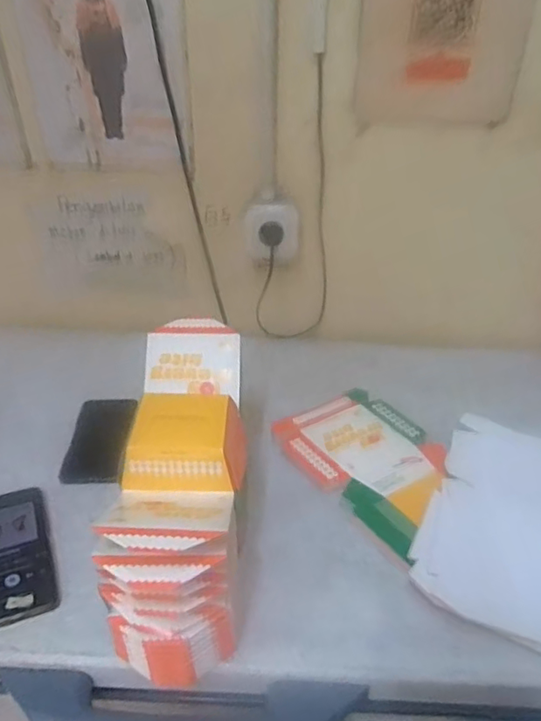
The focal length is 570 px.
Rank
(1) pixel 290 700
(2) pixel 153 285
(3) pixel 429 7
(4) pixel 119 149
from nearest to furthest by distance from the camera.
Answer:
1. (1) pixel 290 700
2. (3) pixel 429 7
3. (4) pixel 119 149
4. (2) pixel 153 285

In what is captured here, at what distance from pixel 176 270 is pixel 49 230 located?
0.679 feet

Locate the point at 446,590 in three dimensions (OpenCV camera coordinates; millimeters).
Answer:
(174, 228, 540)

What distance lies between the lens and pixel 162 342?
2.241ft

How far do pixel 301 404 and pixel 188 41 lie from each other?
50.6 centimetres

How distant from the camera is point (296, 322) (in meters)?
0.988

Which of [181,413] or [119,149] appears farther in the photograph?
[119,149]

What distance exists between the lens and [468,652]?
519 mm

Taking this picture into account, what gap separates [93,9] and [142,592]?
74.1 centimetres

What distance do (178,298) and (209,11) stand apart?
0.400 metres

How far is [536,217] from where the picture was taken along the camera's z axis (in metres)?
0.902

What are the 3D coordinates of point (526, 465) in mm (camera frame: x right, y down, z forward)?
(319, 132, 695)

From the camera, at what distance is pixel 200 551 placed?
16.83 inches

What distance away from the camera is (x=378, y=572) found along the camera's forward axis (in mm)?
569

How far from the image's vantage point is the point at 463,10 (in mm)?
779

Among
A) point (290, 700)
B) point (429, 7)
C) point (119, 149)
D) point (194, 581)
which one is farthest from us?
point (119, 149)

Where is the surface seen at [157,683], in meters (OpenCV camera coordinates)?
(-0.100, 0.288, 0.481)

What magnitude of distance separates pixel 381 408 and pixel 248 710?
435 mm

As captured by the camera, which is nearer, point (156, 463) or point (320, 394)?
point (156, 463)

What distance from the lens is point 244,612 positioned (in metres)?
0.537

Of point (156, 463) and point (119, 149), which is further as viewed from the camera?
point (119, 149)

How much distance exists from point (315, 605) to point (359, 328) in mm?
562

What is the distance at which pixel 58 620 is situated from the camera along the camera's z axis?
1.770ft
